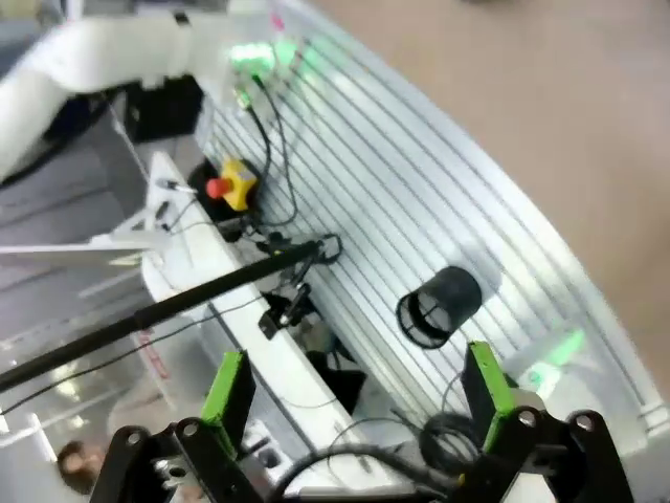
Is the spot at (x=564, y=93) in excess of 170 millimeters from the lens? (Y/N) Y
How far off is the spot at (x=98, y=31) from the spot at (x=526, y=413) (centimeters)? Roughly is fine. 57 centimeters
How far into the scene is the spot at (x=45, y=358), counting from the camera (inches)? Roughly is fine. 12 inches
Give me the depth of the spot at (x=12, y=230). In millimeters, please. 2609 millimeters
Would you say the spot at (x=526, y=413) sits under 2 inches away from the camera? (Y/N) N
